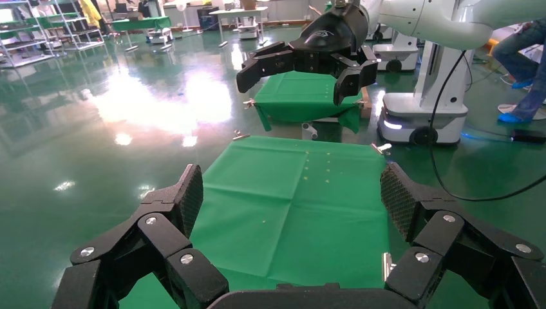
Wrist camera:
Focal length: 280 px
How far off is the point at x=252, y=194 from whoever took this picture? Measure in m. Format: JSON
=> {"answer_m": 0.853}
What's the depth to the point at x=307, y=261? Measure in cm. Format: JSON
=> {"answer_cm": 65.6}
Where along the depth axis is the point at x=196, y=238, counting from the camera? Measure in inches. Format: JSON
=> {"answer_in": 27.8}
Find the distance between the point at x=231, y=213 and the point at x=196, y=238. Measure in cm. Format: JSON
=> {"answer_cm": 12.0}
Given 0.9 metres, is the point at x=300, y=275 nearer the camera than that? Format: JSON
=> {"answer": true}
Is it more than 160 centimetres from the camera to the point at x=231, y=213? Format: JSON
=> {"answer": false}
